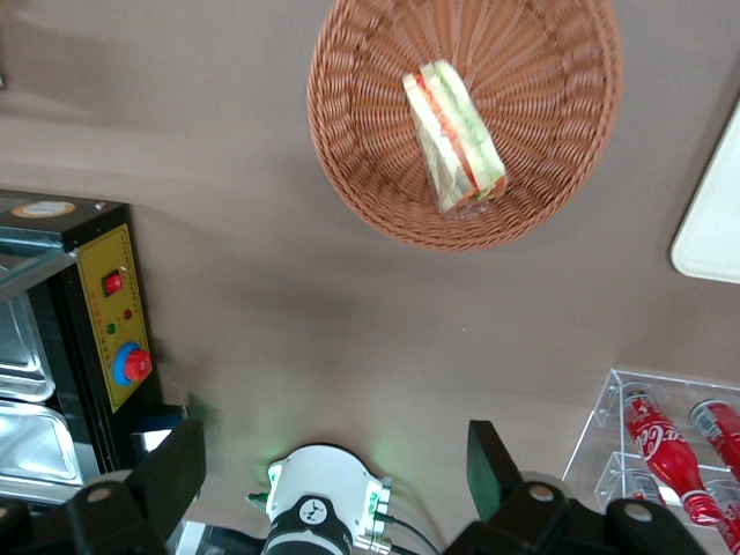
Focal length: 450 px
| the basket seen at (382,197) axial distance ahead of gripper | 35.6cm |
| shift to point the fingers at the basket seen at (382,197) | Right 2.4cm / up 9.1cm |
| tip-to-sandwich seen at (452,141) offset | Right 8.5cm / up 13.8cm / forward 26.7cm |
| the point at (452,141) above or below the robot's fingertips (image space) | Above |
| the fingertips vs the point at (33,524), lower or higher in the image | Higher |
